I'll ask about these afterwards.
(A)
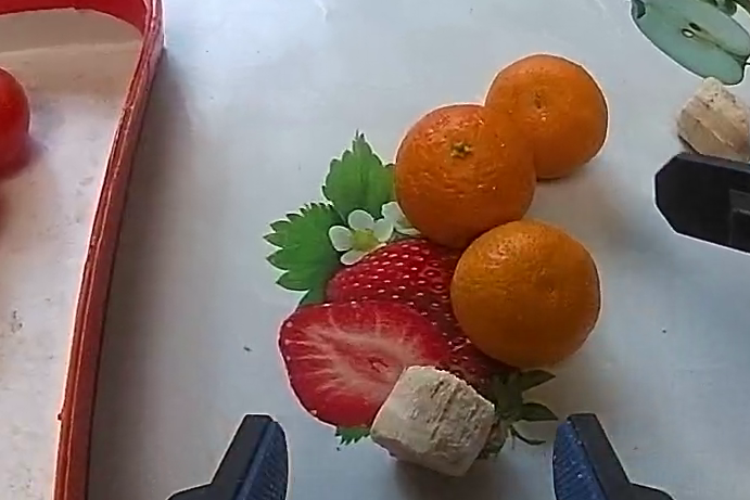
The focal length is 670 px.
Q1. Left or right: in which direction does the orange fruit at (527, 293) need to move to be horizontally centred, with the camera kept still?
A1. left

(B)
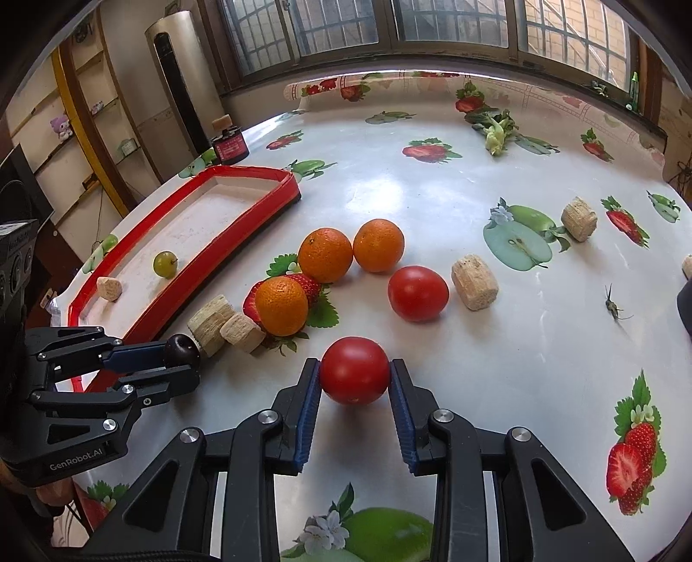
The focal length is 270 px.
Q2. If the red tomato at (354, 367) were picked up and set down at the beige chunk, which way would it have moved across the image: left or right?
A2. right

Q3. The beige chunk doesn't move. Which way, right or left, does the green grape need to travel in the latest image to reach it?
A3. right

